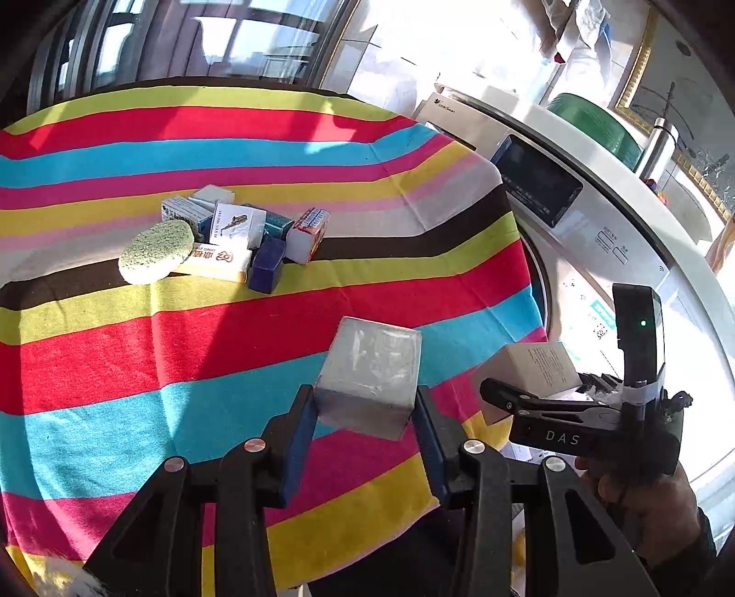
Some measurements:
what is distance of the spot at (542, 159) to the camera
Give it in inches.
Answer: 14.1 in.
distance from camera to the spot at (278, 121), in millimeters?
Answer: 388 mm.
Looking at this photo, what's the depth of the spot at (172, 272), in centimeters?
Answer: 21.6 cm.
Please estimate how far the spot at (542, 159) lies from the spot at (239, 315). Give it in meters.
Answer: 0.509 m.
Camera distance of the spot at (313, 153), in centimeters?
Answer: 42.7 cm.
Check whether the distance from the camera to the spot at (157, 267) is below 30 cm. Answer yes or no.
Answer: Yes.
